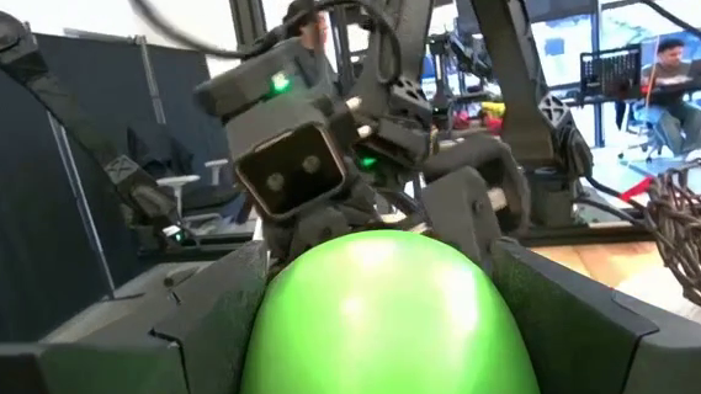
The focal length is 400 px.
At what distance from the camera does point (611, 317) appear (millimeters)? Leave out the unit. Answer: 66
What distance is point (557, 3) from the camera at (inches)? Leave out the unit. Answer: 120.5
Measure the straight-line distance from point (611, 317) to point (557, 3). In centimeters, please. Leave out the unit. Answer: 369.6
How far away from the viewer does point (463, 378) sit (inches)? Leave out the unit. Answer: 2.9
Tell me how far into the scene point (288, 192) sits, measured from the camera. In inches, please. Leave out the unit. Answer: 7.2
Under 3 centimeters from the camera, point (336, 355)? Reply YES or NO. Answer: NO
